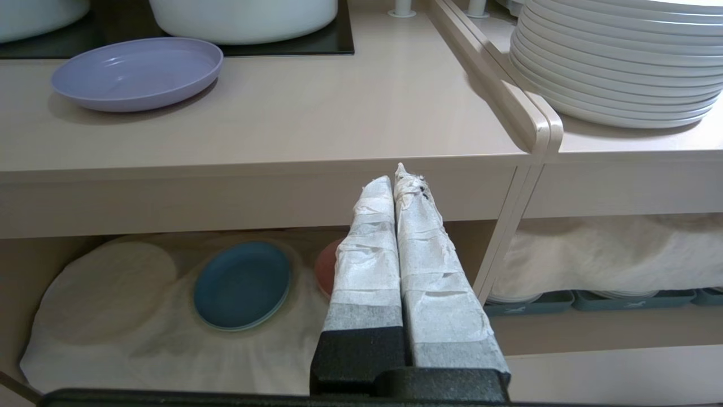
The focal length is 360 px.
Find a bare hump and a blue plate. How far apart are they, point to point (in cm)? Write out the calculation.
Bare hump: at (108, 291), depth ≈ 71.4 cm
Blue plate: at (242, 285), depth ≈ 71.6 cm
Difference in the image plane ≈ 26.9 cm
Depth difference = 71.6 - 71.4 = 0.2 cm
Distance = √(difference in the image plane² + depth difference²) = √(26.9² + 0.2²) = 26.9 cm
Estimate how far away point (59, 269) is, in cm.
73.0
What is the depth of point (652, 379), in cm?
77.6
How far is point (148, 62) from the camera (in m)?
0.495
